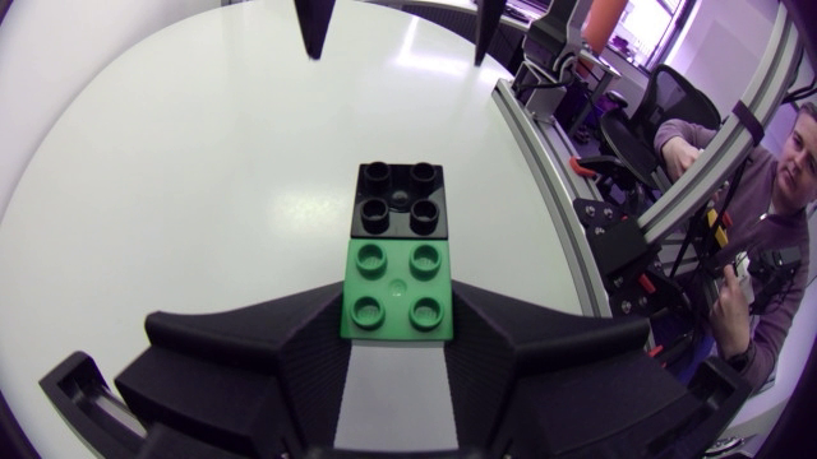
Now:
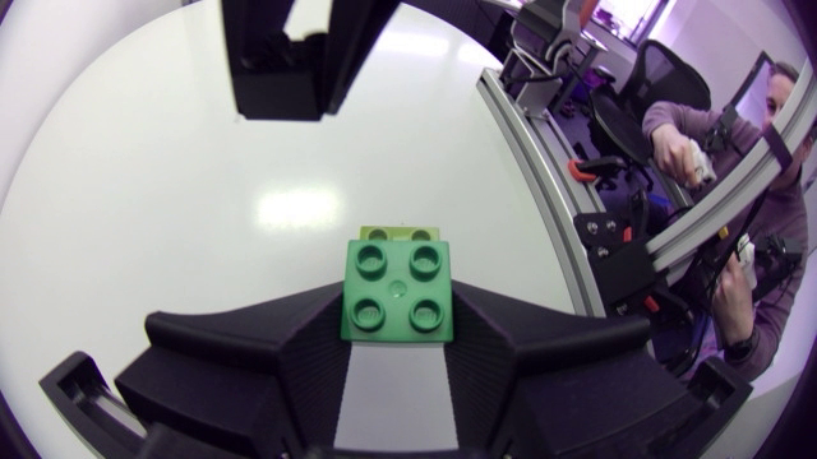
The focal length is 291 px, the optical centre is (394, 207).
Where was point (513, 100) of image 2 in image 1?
[523, 105]
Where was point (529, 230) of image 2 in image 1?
[534, 216]
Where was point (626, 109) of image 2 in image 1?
[638, 135]
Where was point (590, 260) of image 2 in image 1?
[588, 238]
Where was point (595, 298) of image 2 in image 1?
[595, 276]
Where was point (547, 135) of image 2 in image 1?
[552, 137]
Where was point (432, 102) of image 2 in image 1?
[451, 106]
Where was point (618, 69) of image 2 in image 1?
[631, 95]
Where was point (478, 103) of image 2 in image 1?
[492, 109]
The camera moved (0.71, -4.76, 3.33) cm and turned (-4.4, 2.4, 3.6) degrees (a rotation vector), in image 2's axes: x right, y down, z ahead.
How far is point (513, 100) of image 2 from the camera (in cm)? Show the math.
Match in image 1: (523, 105)
Lens distortion: too large to triangulate
Estimated depth ≈ 35.8 cm
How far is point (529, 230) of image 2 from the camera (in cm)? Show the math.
Match in image 1: (534, 216)
Lens distortion: too large to triangulate
Estimated depth ≈ 28.7 cm
